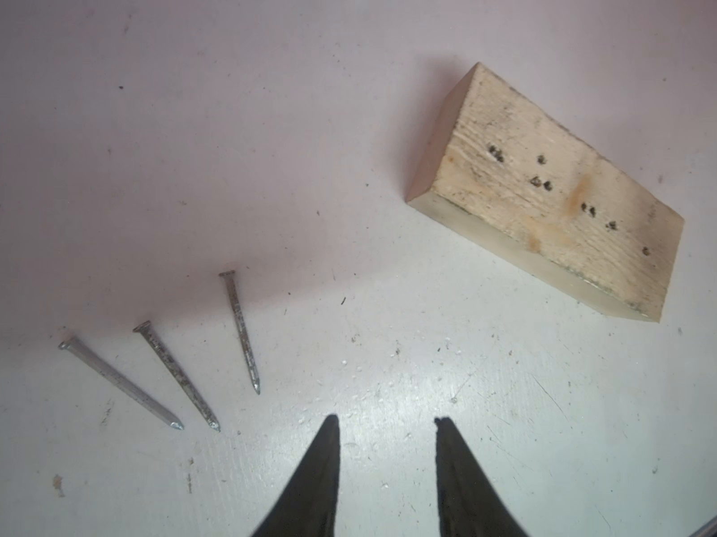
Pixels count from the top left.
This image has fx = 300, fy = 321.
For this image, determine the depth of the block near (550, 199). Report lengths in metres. Roughly 0.178 metres from the viewpoint.
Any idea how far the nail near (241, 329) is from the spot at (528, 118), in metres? Somewhere around 0.207 metres.
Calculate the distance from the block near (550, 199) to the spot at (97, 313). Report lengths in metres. Best guess: 0.258 metres.
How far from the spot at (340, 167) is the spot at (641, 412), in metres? Close to 0.325 metres.
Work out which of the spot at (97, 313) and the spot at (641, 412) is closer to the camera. The spot at (97, 313) sits closer.
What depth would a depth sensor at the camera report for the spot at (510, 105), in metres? Around 0.172 metres.
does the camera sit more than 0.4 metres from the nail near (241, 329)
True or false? false
